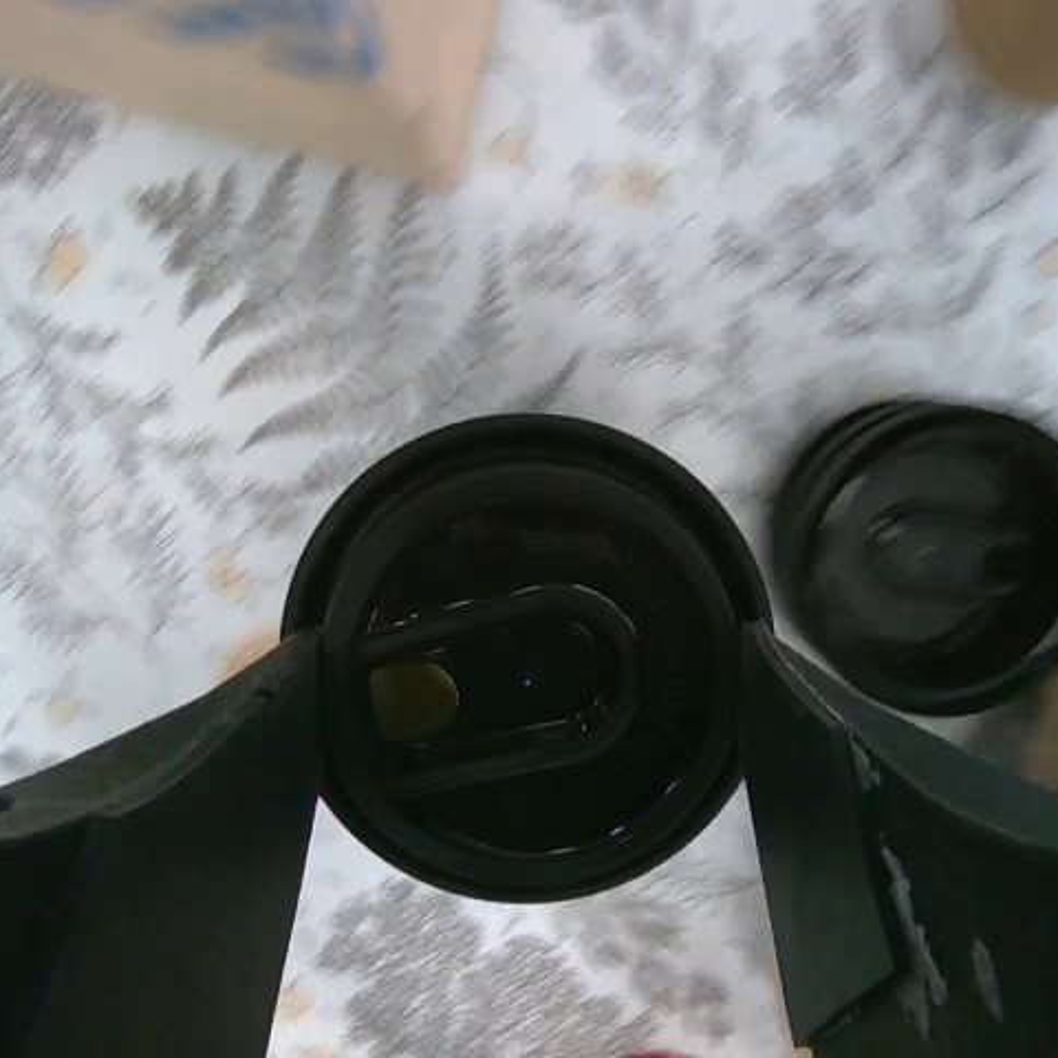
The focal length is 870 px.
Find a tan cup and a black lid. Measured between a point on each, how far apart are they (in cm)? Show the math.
Tan cup: at (1052, 54), depth: about 21.0 cm
Black lid: at (527, 589), depth: about 14.9 cm
Offset in the image plane: about 18.0 cm
Depth offset = 21.0 - 14.9 = 6.1 cm
Distance = sqrt(offset in the image plane^2 + depth offset^2) = sqrt(18.0^2 + 6.1^2) = 19.0 cm
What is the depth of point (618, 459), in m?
0.152
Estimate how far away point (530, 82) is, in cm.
25.6
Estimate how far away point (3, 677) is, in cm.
29.2
